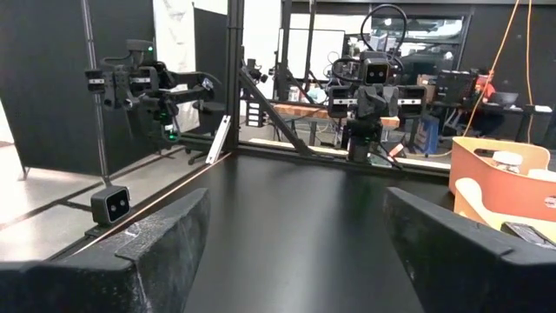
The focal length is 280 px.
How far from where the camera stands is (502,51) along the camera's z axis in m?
3.664

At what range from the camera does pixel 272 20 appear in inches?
136.55

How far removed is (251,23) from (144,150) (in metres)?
2.032

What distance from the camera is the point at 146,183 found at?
8.551 feet

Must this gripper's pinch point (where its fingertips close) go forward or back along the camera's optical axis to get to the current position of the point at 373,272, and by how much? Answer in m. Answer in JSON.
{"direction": "forward", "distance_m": 0.253}

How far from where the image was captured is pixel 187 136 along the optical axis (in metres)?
0.924

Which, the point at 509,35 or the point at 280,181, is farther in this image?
the point at 509,35

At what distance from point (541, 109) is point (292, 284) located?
4756 millimetres

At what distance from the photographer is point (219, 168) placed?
27.58 inches

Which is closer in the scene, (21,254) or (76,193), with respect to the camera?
(21,254)

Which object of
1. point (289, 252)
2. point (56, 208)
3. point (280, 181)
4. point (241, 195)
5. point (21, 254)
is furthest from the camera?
point (56, 208)

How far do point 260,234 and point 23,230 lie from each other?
89.60 inches

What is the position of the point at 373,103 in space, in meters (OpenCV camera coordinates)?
(0.183, -0.096, 0.531)

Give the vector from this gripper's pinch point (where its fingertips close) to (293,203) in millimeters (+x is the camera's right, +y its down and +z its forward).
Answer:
(23, 75, 431)

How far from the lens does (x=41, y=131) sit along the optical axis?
2.540 meters

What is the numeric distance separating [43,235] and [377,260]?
90.29 inches

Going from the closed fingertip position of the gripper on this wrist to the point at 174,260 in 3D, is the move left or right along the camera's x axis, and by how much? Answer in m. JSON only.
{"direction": "left", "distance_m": 0.038}

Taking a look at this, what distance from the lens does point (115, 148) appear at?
105.34 inches

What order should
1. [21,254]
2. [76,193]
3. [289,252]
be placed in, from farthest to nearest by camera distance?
[76,193] > [21,254] > [289,252]

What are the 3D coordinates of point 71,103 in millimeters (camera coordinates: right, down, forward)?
(-1765, -441, 2419)

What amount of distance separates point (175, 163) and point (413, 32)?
12.006 ft

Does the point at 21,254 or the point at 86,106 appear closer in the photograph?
the point at 21,254

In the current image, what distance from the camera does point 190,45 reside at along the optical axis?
361.5 centimetres

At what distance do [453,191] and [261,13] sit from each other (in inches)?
135.62

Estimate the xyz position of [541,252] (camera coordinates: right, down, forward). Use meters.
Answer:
(0.058, 0.021, 0.061)

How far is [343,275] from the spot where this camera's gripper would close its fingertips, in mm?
290

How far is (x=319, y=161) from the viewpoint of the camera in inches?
30.32
